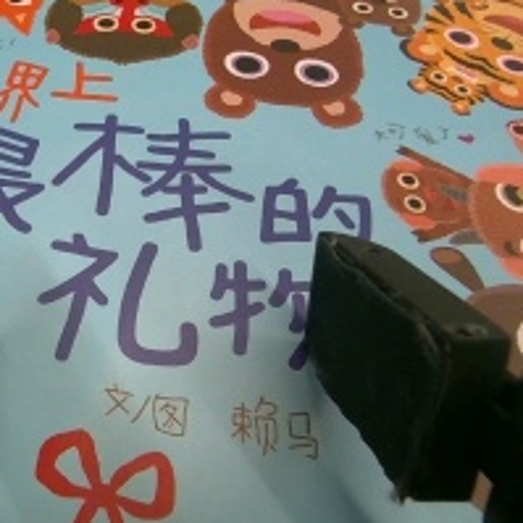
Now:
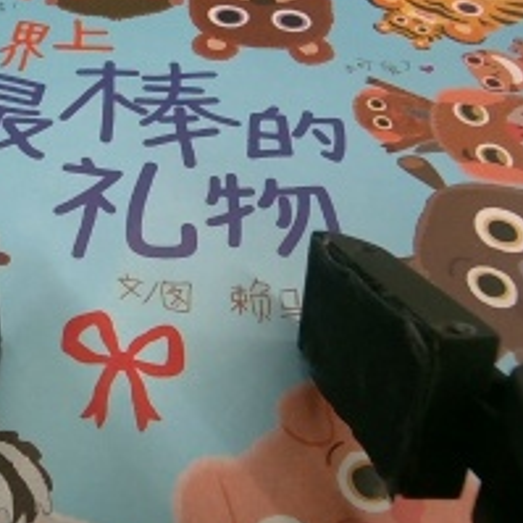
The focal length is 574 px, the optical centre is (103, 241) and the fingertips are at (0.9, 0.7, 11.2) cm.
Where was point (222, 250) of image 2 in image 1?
[225, 359]
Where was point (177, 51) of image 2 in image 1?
[187, 105]
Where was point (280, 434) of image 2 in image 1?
out of view
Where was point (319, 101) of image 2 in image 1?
[343, 173]
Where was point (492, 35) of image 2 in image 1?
out of view
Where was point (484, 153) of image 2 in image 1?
out of view
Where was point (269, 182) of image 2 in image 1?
[283, 274]
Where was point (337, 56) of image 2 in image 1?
[366, 119]
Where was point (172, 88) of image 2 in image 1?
[179, 150]
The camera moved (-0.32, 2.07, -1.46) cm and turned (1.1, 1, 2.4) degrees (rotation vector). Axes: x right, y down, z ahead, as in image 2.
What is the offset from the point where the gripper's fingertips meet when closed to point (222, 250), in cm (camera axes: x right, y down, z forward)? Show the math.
Same point in image 1: (225, 359)
Lens distortion: small
With the camera's turn undone = (225, 359) rotated by (-1.1, -1, -2.4) degrees = (220, 365)
Shift in y = 365 - 250 = 115 px
Pixels from centre = 365 - 241 = 124 px
Depth = (focal length · move down - pixels from centre · move ahead) / shift = (574 · 2.07 - 124 · (-1.46)) / 115 = (1188.18 - (-181.04)) / 115 = 1369.22 / 115 = 11.9 cm
Right of the camera = (x - centre x) · depth / focal length = (222 - 103) · 11.9 / 574 = 2.5 cm
Down from the camera = (y - centre y) · depth / focal length = (250 - 241) · 11.9 / 574 = 0.2 cm
Offset = (right, down, depth) - fingertips = (2.5, 0.2, 11.9) - (0.9, 0.7, 11.2) = (1.6, -0.5, 0.7) cm
If I closed now, would that point be between the fingertips? maybe
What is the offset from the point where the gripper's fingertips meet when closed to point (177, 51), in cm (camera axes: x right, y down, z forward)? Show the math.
Same point in image 1: (187, 105)
Lens distortion: small
With the camera's turn undone = (187, 105) rotated by (-1.1, -1, -2.4) degrees = (171, 114)
Shift in y = 114 - 51 = 63 px
Pixels from centre = 114 - 241 = -127 px
Depth = (focal length · move down - pixels from centre · move ahead) / shift = (574 · 2.07 - (-127) · (-1.46)) / 63 = (1188.18 - 185.42) / 63 = 1002.76 / 63 = 15.9 cm
Right of the camera = (x - centre x) · depth / focal length = (177 - 103) · 15.9 / 574 = 2.0 cm
Down from the camera = (y - centre y) · depth / focal length = (51 - 241) · 15.9 / 574 = -5.3 cm
Offset = (right, down, depth) - fingertips = (2.0, -5.3, 15.9) - (0.9, 0.7, 11.2) = (1.1, -6.0, 4.7) cm
If I closed now, would that point be between the fingertips? no
